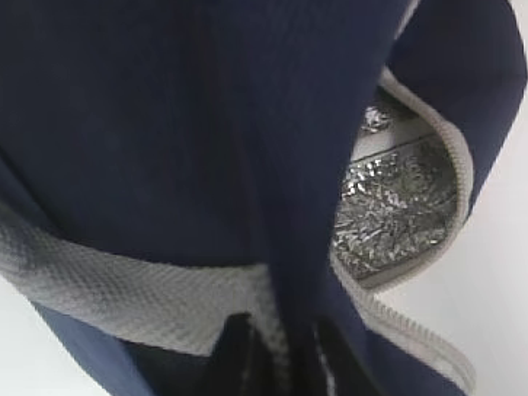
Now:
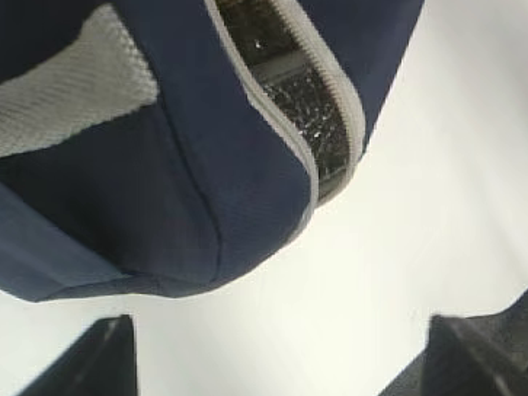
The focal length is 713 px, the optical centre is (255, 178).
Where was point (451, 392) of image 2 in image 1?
on the gripper
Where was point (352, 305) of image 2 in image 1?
out of view
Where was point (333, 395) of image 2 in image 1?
out of view
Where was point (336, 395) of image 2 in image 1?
out of view
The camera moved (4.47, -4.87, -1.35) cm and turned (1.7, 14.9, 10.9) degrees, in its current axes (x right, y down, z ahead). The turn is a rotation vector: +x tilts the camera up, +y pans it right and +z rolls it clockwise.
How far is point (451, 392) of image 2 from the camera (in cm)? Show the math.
Same point in image 1: it moves with the camera, so can't triangulate
Estimated depth ≈ 10.3 cm
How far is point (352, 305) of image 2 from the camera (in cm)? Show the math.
Same point in image 1: out of view, so can't triangulate
Estimated depth ≈ 42.8 cm
